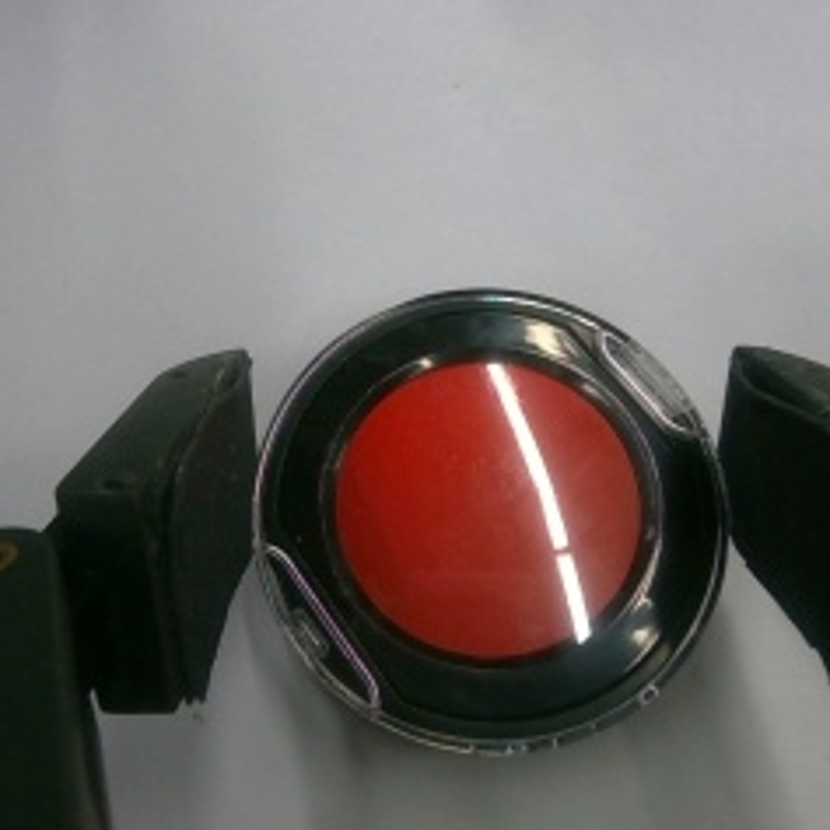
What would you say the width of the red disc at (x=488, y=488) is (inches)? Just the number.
1.4

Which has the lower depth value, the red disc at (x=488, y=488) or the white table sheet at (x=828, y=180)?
red disc

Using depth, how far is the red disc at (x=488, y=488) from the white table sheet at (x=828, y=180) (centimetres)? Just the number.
10.1

